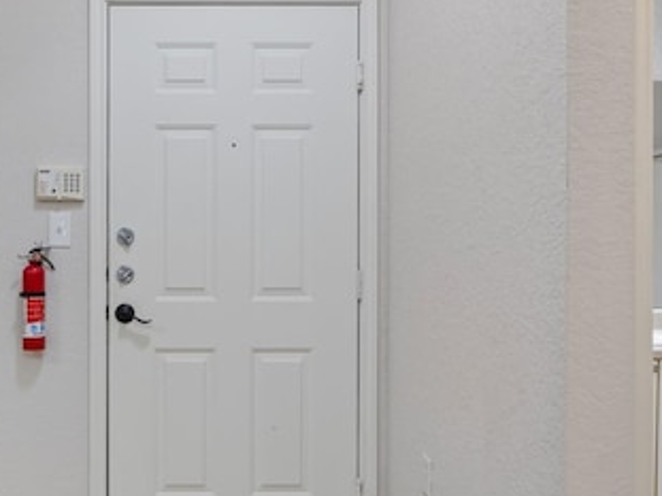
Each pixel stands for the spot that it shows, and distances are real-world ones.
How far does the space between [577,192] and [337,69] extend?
1.41 metres

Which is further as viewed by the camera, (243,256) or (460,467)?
(243,256)

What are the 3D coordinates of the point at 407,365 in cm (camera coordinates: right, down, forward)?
(25, 40, 240)

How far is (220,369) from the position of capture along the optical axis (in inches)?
98.9

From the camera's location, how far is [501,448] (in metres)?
1.68

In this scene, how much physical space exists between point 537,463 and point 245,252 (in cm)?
135

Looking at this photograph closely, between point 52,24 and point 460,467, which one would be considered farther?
point 52,24

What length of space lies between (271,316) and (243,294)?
13cm

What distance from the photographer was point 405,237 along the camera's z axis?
2435 millimetres

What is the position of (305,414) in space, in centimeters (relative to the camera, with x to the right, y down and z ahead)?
(-10, 62, 257)

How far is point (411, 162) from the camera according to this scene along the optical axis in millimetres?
2380

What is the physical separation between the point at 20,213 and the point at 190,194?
2.06 feet

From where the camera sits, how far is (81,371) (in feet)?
7.88

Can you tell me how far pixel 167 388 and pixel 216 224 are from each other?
63 centimetres

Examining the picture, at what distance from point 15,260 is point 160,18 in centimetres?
104

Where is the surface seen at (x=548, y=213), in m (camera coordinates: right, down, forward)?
(0.42, -0.06, 1.48)

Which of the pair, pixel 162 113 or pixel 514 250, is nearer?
pixel 514 250

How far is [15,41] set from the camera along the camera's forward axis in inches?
94.5

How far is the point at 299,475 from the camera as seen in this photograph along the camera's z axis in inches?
100

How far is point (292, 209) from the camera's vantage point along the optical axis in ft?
8.46

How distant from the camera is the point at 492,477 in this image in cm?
172

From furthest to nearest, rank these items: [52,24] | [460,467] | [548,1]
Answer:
[52,24] > [460,467] > [548,1]

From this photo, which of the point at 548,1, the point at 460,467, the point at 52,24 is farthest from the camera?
the point at 52,24
